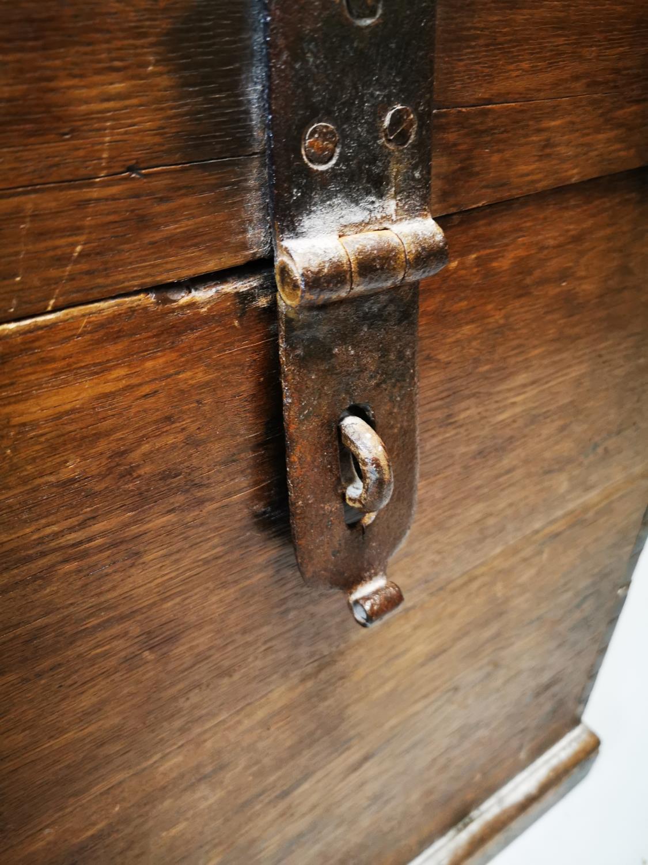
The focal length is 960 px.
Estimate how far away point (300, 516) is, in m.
0.298
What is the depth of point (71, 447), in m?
0.254
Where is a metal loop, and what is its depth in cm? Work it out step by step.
Position in the image: (369, 468)
Endpoints: (356, 415), (372, 520)
Apparent size = sqrt((372 - 356)^2 + (520 - 415)^2) = 106 px
True size ≈ 3.1 cm
Depth = focal length * true size / apparent size = 960 * 3.1 / 106 = 28.1 cm
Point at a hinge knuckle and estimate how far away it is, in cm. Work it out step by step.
Position in the image: (359, 261)
Endpoints: (276, 280), (444, 244)
Apparent size = sqrt((444 - 276)^2 + (280 - 244)^2) = 172 px
True size ≈ 4.6 cm
Depth = focal length * true size / apparent size = 960 * 4.6 / 172 = 25.7 cm
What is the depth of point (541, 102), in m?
0.310
